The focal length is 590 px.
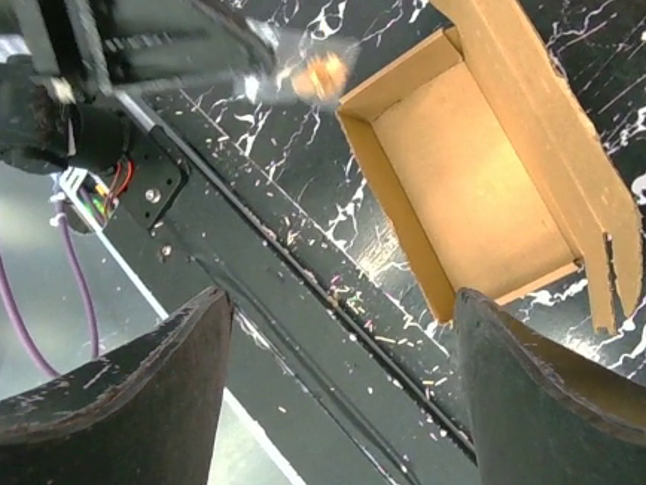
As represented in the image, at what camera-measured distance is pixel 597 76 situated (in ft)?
1.271

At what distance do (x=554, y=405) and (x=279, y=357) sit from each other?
1.404ft

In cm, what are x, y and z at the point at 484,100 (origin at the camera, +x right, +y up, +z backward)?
(11.9, 10.5, -42.2)

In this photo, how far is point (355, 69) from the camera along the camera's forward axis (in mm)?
475

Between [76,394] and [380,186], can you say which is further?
[380,186]

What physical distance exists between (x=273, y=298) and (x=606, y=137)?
288 millimetres

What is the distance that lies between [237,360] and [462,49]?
0.315 m

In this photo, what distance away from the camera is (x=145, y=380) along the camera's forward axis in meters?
0.090

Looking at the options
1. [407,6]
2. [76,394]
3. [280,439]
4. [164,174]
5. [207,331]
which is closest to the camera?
[76,394]

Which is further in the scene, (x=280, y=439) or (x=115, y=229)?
(x=115, y=229)

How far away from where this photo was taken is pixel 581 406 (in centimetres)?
7.4

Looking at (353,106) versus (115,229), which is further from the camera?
(115,229)

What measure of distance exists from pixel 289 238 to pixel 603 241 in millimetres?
291

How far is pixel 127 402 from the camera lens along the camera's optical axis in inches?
3.21

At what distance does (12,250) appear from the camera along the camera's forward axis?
2.190ft

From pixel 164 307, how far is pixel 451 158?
0.301 meters

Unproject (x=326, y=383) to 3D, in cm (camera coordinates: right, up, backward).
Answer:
(0.3, -11.4, -47.5)

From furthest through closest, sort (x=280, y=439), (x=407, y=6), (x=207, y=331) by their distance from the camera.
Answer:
(x=280, y=439), (x=407, y=6), (x=207, y=331)

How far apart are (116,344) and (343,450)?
0.258 metres

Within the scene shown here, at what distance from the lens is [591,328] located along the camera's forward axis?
0.384 meters

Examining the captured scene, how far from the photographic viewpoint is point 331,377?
0.473 meters

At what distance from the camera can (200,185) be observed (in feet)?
1.784

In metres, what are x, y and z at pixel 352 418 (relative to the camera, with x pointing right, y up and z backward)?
(0.023, -0.139, -0.463)
